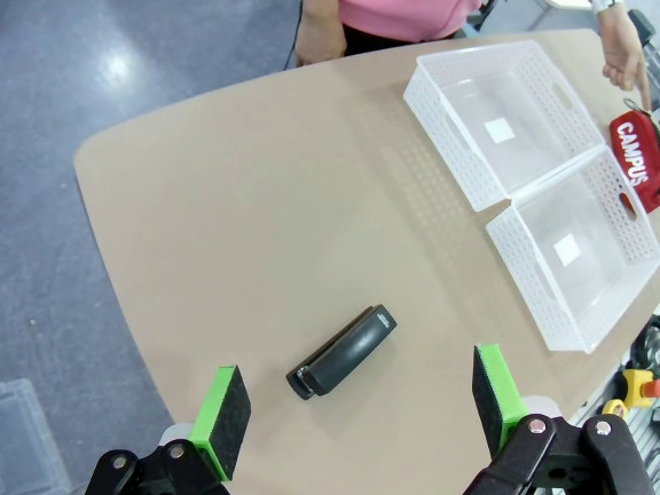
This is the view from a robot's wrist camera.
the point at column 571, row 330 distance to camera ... 44.1 cm
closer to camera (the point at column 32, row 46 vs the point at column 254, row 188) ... the point at column 254, row 188
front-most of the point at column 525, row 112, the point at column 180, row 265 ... the point at column 180, row 265
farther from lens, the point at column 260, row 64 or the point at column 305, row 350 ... the point at column 260, row 64
